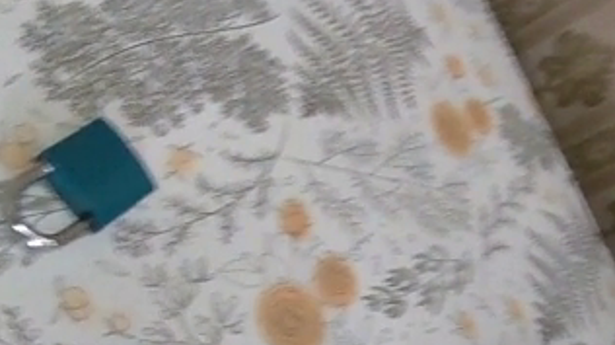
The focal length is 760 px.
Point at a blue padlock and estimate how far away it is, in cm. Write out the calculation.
Location: (94, 172)
Endpoints: (12, 229), (132, 149)
Size in the image = sqrt((132 - 12)^2 + (229 - 149)^2) = 144 px
True size ≈ 5.7 cm
Depth = focal length * true size / size in the image = 760 * 5.7 / 144 = 30.1 cm
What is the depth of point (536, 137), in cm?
60.6
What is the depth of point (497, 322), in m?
0.493
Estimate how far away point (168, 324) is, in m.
0.321
